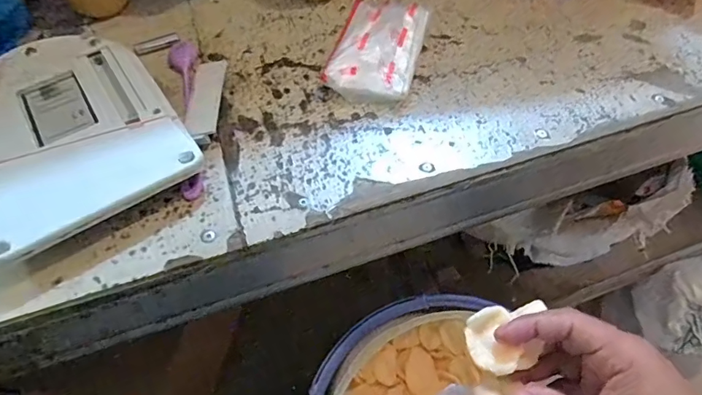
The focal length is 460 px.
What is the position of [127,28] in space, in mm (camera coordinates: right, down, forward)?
(-227, -172, 493)

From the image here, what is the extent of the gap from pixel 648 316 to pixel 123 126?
35.68 inches

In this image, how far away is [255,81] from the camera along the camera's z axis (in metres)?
0.438

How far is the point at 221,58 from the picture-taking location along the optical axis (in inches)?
18.06

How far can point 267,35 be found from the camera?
0.476 meters

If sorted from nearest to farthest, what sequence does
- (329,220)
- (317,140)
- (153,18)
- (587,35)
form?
(329,220)
(317,140)
(587,35)
(153,18)

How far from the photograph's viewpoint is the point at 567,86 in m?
0.406

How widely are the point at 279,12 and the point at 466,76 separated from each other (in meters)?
0.212

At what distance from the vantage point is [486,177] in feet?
1.198

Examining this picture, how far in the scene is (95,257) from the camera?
34.2cm

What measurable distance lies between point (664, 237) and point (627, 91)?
0.499 meters

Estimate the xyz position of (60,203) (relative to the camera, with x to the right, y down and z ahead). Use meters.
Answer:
(-0.200, 0.005, 0.334)

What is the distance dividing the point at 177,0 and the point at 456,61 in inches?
12.29

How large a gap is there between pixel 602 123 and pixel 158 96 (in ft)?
1.222

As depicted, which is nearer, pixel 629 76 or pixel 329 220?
pixel 329 220

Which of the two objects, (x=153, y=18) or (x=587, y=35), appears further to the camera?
(x=153, y=18)

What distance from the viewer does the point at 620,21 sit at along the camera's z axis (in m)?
0.446

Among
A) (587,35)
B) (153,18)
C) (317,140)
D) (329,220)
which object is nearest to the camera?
(329,220)

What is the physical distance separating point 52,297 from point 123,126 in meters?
0.136

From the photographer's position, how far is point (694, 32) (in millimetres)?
428

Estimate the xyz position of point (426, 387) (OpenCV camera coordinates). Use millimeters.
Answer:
(85, 214, 508)

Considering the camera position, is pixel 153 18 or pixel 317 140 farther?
pixel 153 18

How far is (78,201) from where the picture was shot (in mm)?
336
